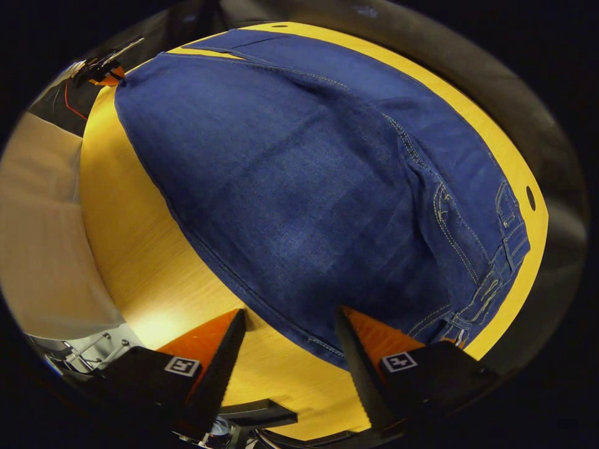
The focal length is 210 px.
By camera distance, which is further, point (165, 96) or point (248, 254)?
point (165, 96)

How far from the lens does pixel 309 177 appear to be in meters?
0.15

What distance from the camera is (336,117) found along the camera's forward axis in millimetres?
163

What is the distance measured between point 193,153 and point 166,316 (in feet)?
0.55

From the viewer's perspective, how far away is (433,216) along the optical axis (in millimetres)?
142

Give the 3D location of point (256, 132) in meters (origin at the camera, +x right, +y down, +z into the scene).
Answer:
(-0.037, -0.093, 0.159)

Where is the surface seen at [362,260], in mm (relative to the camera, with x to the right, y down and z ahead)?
(47, 30, 142)

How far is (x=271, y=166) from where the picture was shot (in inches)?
6.08

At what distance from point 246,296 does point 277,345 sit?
0.05 m

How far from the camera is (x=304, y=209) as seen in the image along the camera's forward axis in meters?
0.15

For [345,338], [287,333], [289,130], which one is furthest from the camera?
[289,130]

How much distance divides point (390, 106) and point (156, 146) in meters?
0.26

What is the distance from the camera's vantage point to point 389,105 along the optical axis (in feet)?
0.56

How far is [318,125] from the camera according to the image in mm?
163

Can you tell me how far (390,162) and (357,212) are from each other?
0.201 ft

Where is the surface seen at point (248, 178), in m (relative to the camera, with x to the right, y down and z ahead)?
(-0.040, -0.041, 0.152)

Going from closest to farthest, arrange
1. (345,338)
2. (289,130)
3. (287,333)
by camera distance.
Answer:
(345,338) → (287,333) → (289,130)

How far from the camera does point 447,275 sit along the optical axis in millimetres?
136

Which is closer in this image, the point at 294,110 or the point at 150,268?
the point at 150,268

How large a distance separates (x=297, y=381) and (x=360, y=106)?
296 millimetres

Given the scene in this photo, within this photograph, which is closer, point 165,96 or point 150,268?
point 150,268

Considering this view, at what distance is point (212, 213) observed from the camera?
146 millimetres

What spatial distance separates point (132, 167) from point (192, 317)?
18.7 cm
